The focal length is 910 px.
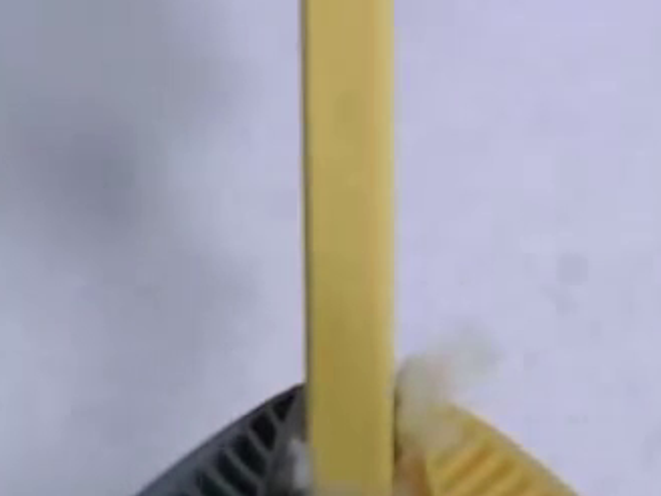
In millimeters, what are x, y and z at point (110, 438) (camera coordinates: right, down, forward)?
(-45, 39, 191)

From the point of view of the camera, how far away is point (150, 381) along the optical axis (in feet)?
0.62

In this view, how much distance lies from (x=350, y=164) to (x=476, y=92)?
8.0 cm

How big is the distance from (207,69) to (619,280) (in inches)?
3.59

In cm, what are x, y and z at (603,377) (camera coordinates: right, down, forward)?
(5.6, 2.7, 18.5)

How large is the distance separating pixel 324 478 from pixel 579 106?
0.10 metres

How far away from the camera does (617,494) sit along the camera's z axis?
19.0 centimetres

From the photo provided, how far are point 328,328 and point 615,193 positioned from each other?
94 mm

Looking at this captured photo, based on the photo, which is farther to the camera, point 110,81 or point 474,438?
point 110,81

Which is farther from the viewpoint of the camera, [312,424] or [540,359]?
[540,359]

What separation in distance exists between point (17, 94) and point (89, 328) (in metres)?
0.05

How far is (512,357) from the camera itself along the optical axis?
0.607 ft

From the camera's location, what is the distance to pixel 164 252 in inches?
7.20

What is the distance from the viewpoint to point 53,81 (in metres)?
0.18

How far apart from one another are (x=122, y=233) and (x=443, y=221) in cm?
6.3

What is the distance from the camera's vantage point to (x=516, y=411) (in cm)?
18.7

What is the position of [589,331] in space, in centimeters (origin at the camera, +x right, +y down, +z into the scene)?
(5.3, 1.7, 18.3)

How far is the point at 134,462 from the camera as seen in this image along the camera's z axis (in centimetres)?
19.2

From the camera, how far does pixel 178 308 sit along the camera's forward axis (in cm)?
18.5

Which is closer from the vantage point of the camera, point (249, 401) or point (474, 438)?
point (474, 438)

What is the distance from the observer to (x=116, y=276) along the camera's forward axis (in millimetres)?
184
